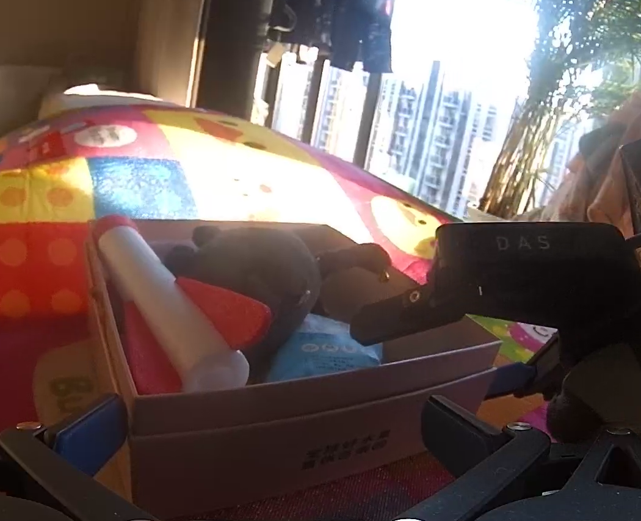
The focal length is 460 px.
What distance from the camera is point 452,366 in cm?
21.5

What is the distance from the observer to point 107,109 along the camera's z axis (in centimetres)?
57.6

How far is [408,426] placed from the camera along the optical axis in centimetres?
21.6

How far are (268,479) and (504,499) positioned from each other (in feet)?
0.44

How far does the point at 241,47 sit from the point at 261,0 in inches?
7.03

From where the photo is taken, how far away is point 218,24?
110.6cm

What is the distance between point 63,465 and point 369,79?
3.17 m

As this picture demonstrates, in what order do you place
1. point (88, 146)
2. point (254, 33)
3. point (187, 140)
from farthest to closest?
point (254, 33) > point (187, 140) > point (88, 146)

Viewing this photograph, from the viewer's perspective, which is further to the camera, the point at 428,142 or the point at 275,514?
the point at 428,142

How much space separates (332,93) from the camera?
3382 mm

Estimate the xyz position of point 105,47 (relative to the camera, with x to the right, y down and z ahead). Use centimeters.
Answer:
(-66.9, -69.9, 123.6)

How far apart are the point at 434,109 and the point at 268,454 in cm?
279.3

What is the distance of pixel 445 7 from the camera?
93.46 inches

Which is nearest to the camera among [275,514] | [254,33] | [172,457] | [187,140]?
[172,457]

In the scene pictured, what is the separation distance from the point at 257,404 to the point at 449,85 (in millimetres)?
2737

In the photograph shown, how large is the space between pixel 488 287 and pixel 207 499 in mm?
145

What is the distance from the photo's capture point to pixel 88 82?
1.06 m

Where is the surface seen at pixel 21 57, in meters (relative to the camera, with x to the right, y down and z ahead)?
(-0.903, -0.652, 1.091)

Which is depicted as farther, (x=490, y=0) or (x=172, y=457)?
(x=490, y=0)

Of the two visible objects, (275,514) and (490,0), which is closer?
(275,514)

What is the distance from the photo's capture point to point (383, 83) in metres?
2.93

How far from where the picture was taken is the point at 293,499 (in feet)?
0.62

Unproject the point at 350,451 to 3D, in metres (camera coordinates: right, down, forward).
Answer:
(0.016, 0.089, 0.201)
